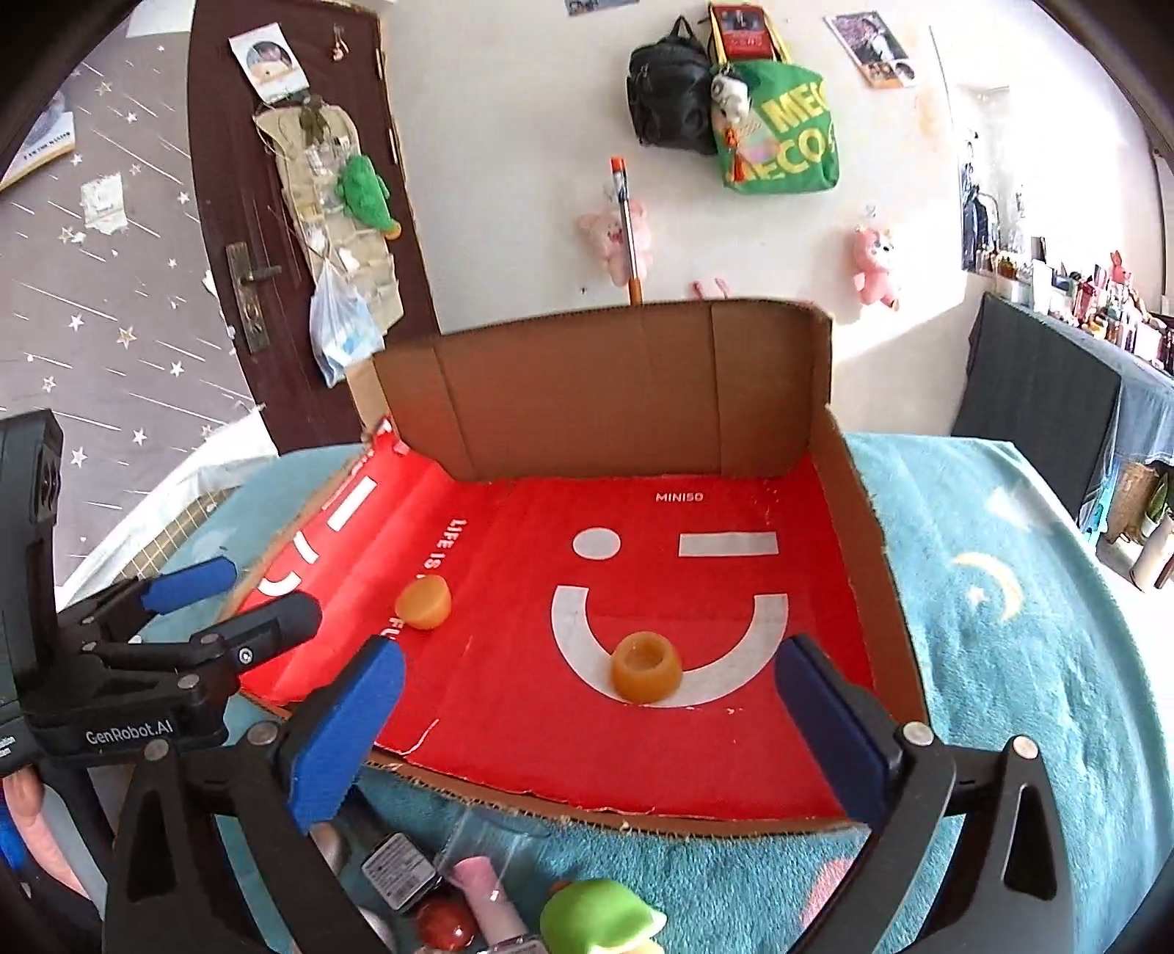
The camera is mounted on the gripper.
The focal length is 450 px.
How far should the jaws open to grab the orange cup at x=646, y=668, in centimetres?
Just about 3.5cm.
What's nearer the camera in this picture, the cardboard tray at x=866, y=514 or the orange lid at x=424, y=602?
It's the cardboard tray.
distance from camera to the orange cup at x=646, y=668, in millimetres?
Estimated at 204mm.
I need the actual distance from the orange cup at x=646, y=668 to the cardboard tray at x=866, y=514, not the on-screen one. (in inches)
Just about 5.0in.
